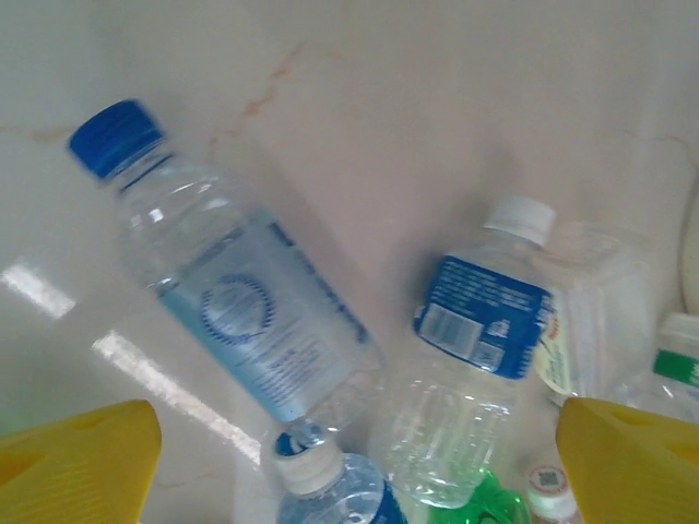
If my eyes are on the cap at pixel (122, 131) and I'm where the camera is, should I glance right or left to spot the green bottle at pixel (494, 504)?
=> right
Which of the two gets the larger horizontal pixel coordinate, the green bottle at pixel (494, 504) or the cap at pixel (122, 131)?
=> the green bottle
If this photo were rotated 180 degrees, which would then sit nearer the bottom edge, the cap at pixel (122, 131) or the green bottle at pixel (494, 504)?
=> the cap
